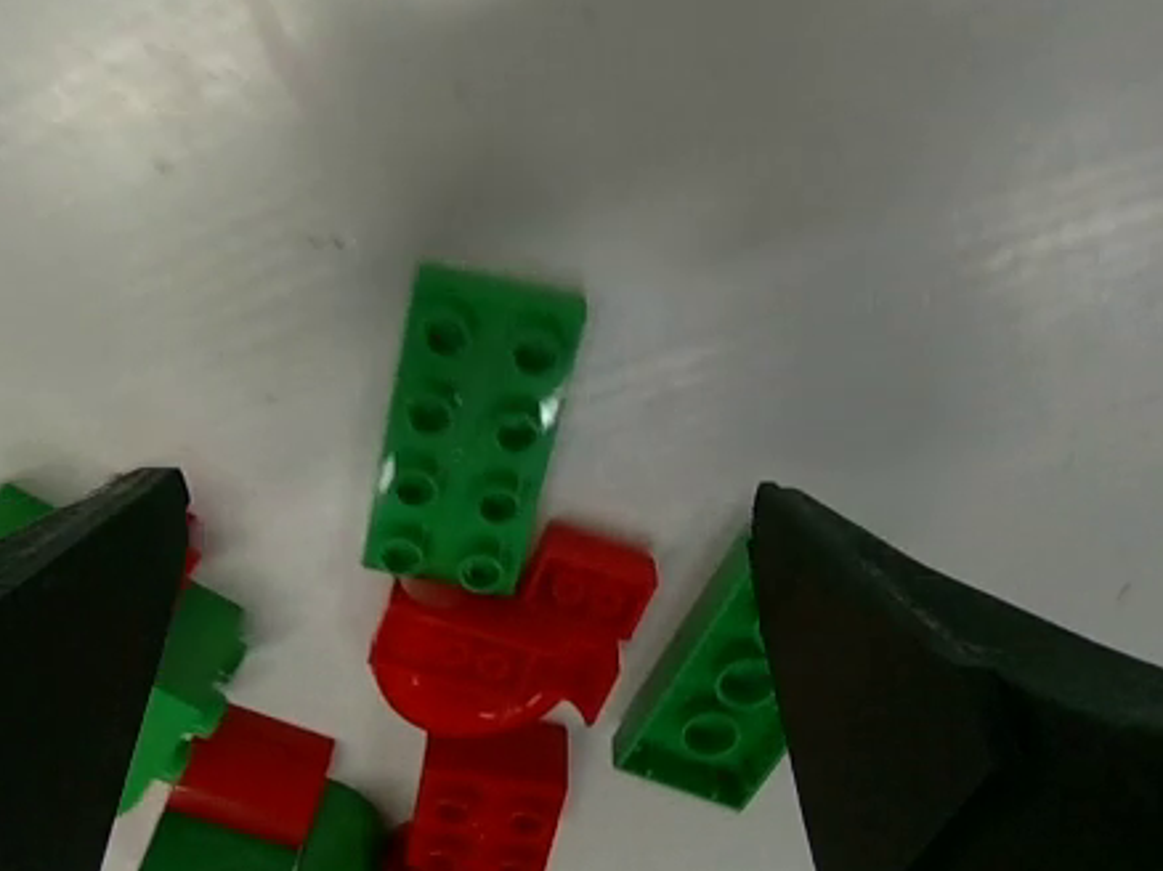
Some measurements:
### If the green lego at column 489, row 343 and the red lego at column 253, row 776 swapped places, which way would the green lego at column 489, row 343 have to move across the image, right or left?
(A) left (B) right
A

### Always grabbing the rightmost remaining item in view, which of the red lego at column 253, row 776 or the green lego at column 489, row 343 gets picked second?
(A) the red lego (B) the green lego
A

